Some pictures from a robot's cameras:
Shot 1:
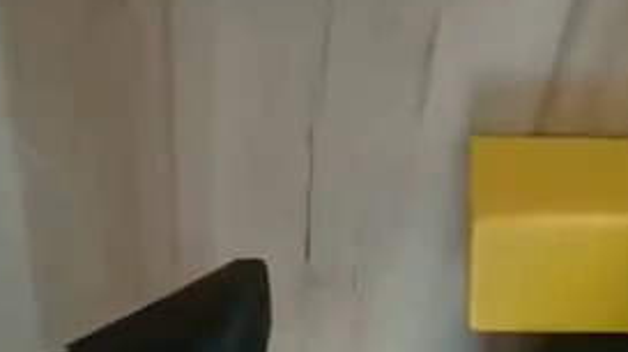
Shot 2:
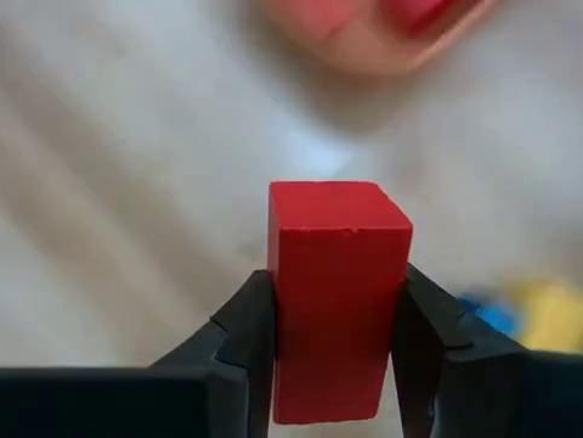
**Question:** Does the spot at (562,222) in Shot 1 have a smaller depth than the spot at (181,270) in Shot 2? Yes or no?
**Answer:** Yes.

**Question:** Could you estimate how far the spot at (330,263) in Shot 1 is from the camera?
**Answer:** 18.4 centimeters.

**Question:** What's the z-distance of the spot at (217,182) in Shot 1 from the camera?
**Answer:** 17.6 centimeters.

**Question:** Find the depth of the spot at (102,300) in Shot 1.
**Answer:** 20.3 centimeters.

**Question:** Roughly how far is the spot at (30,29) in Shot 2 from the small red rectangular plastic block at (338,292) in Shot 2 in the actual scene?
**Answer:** 25.8 centimeters.

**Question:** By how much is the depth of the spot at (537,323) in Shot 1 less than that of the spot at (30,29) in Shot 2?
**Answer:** 9.0 centimeters.

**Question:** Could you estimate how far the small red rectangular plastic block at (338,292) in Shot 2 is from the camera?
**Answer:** 8.9 centimeters.

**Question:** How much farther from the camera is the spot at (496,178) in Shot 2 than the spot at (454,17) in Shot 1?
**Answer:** 7.8 centimeters.

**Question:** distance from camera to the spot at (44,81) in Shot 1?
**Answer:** 16.9 centimeters.

